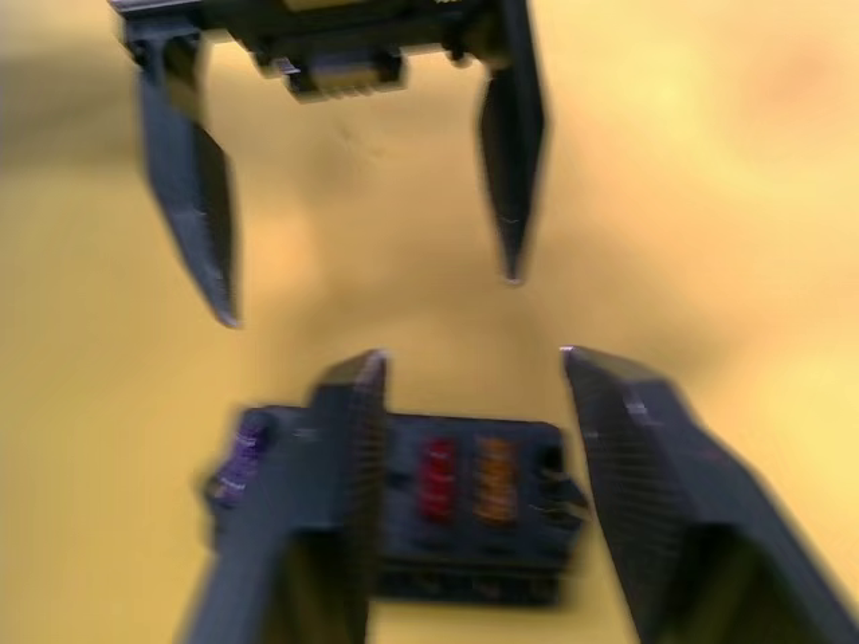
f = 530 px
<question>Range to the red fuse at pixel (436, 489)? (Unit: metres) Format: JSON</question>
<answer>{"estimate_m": 0.13}</answer>
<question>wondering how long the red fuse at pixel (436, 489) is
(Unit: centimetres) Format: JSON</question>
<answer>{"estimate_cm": 2}</answer>
